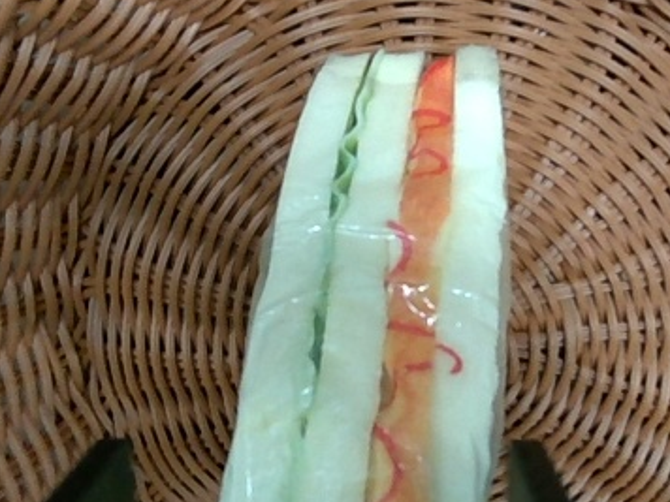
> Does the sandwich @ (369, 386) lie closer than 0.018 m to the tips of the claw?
No
